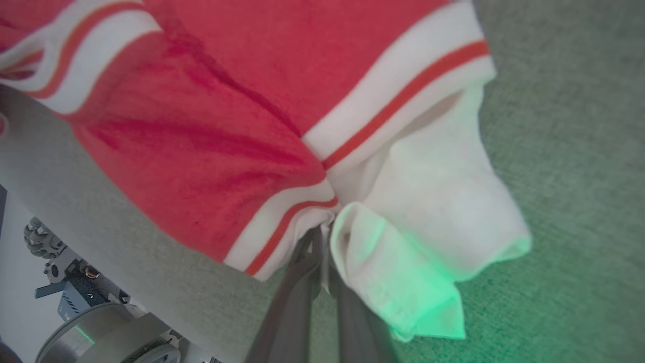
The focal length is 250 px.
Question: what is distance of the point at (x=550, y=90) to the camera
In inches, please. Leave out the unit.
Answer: 2.6

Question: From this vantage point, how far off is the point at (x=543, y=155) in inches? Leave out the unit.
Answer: 2.7

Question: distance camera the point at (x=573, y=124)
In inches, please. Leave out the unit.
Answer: 2.6

